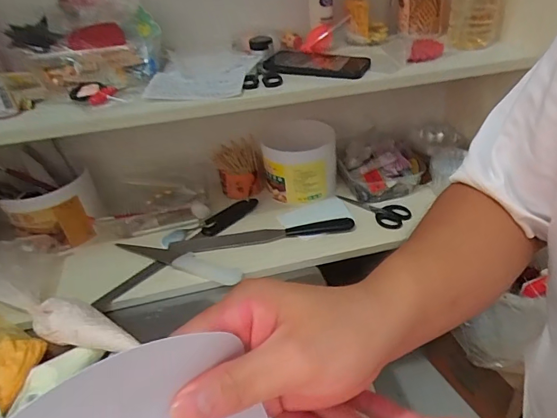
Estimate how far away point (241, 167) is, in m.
0.799
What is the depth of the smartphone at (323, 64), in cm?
63.5
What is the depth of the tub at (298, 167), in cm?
82.4
